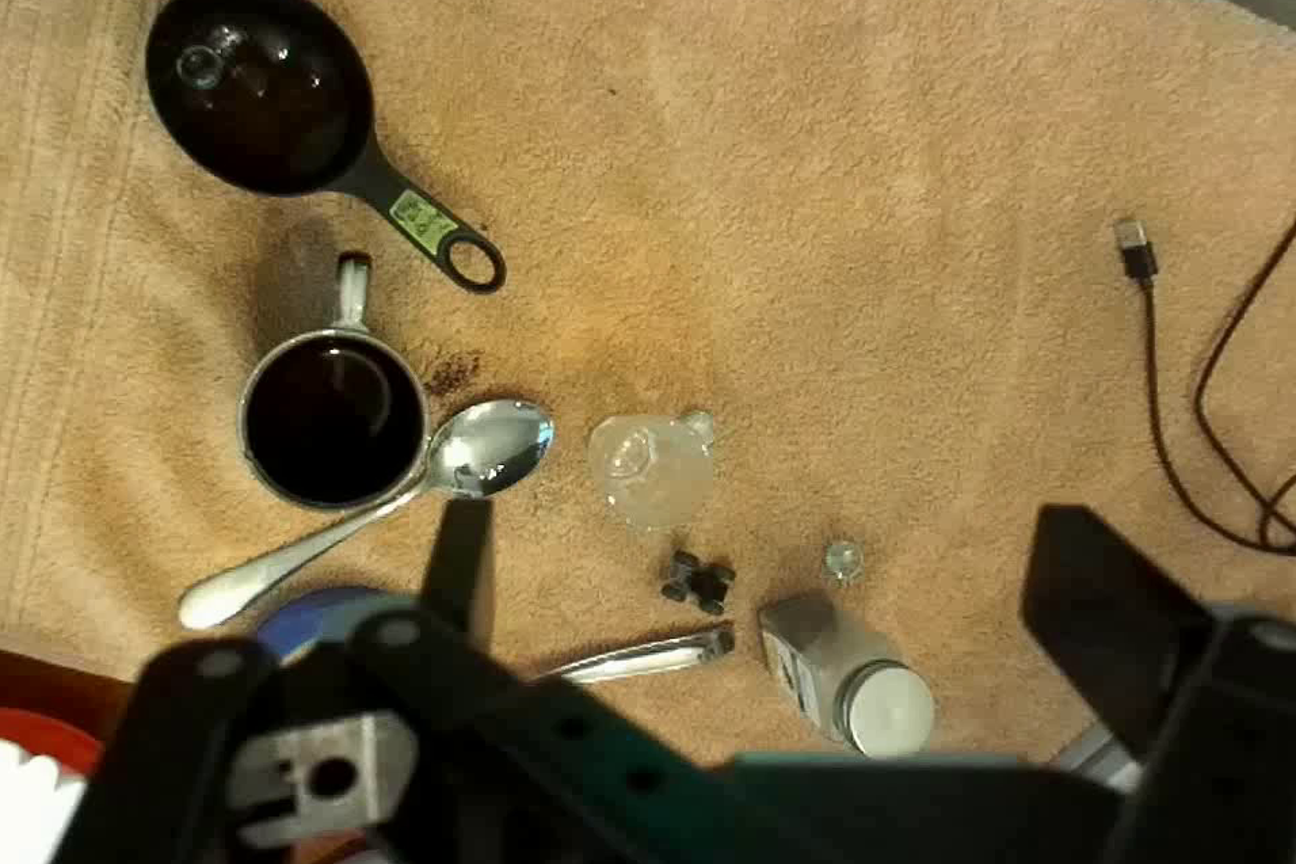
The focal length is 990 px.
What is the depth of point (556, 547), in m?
0.502
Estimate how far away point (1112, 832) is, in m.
0.077
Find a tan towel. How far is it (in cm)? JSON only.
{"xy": [793, 149], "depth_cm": 49.0}
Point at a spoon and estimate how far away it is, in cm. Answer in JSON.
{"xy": [491, 441], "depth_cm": 46.5}
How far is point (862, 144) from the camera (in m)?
0.496
